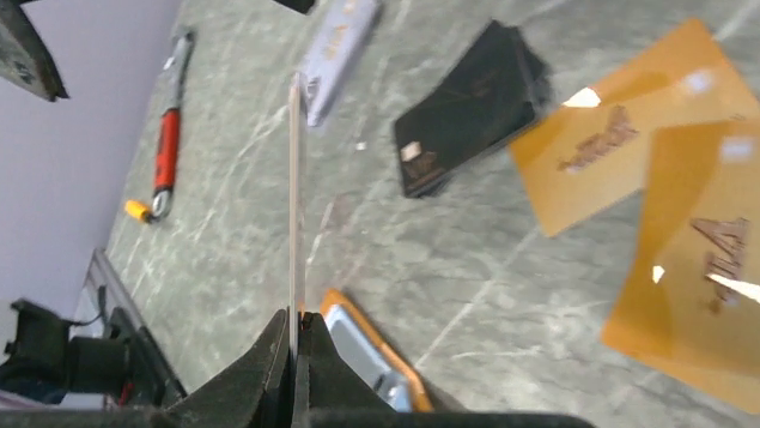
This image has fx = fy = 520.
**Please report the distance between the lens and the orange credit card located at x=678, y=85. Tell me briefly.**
Approximately 19.6 cm.

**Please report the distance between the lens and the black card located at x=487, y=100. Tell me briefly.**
Approximately 26.4 cm.

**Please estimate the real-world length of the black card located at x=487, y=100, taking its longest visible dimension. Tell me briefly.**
Estimated 9.3 cm.

